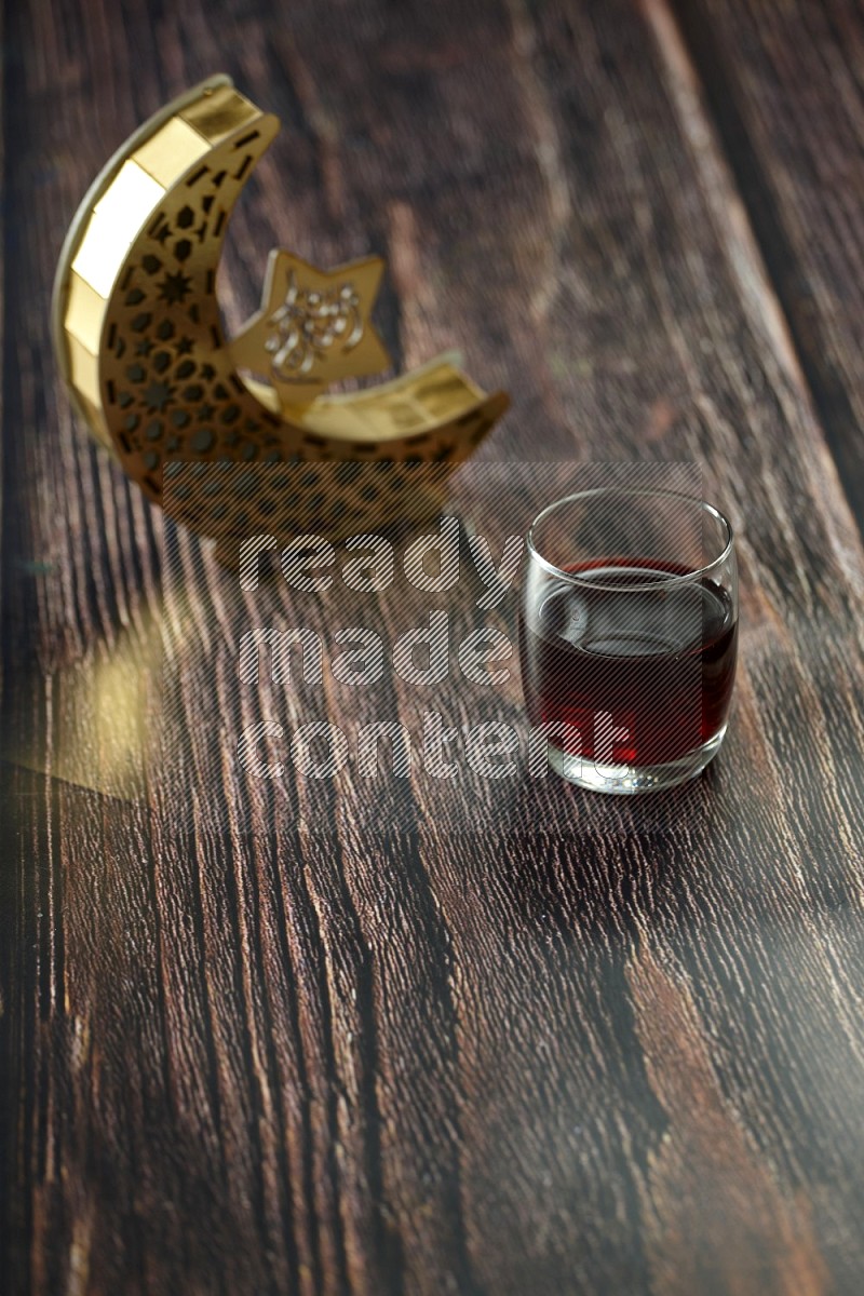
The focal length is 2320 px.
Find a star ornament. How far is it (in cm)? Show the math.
Pixel: (312, 326)
Opposite edges: (260, 375), (382, 261)
Size in pixels = √((382 - 260)² + (375 - 261)²) = 167 px
Real size ≈ 5.8 cm
Depth = focal length · real size / size in pixels = 2320 · 5.8 / 167 = 80.6 cm
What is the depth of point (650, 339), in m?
0.931
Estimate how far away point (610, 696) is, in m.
0.696
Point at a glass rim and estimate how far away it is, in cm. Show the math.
Pixel: (631, 491)
Opposite edges: (525, 538), (732, 538)
Size in pixels = 732 - 525 = 207 px
Real size ≈ 6.2 cm
Depth = focal length · real size / size in pixels = 2320 · 6.2 / 207 = 69.5 cm
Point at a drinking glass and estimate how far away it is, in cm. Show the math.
Pixel: (629, 635)
Opposite edges: (625, 793), (631, 490)
Size in pixels = √((631 - 625)² + (793 - 490)²) = 303 px
Real size ≈ 9.2 cm
Depth = focal length · real size / size in pixels = 2320 · 9.2 / 303 = 70.4 cm
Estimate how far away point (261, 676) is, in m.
0.775
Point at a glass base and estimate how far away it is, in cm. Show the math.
Pixel: (634, 772)
Opposite edges: (561, 777), (713, 758)
Size in pixels = √((713 - 561)² + (777 - 758)²) = 153 px
Real size ≈ 4.7 cm
Depth = focal length · real size / size in pixels = 2320 · 4.7 / 153 = 71.3 cm
